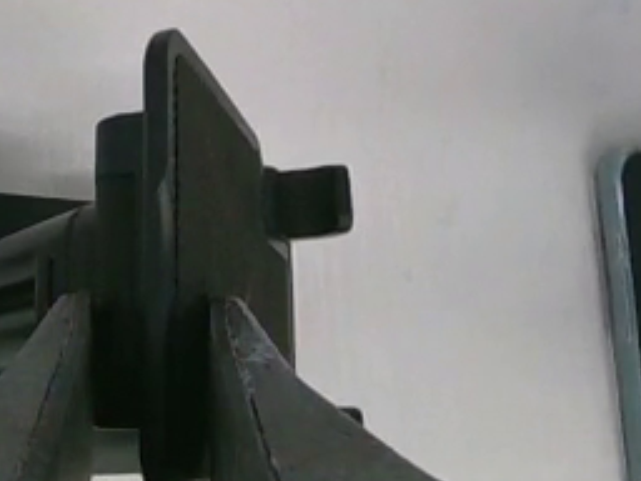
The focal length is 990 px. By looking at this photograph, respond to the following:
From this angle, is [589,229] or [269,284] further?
[589,229]

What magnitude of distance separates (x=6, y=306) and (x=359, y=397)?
0.16 metres

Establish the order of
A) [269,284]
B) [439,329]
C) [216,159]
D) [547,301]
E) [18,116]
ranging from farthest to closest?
[547,301] → [439,329] → [18,116] → [269,284] → [216,159]

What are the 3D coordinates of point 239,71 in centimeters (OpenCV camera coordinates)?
(-2.5, -5.2, 29.9)

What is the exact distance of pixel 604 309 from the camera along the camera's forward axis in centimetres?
37.7

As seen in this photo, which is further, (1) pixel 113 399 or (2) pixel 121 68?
(2) pixel 121 68

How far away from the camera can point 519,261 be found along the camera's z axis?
356 millimetres

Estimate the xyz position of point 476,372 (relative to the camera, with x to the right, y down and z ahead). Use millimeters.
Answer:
(51, 44, 345)

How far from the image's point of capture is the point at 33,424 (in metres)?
0.09

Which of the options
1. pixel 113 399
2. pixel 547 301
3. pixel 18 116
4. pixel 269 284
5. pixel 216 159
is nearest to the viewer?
pixel 113 399

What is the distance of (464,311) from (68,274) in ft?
0.69

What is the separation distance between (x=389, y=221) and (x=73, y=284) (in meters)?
0.19

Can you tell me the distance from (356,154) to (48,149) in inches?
4.04

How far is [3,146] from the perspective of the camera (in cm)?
26.0

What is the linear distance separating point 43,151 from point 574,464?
0.22 meters

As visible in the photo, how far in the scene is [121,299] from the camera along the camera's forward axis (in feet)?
0.44

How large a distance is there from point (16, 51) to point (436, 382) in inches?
6.80

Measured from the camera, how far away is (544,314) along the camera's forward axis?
36.2 centimetres

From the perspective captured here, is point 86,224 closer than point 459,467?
Yes

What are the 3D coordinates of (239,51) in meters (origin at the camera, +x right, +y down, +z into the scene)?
(-0.025, -0.058, 0.300)

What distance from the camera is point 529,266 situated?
14.11 inches

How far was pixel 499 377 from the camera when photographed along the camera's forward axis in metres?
0.35

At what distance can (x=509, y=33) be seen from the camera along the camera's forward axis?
1.173 feet
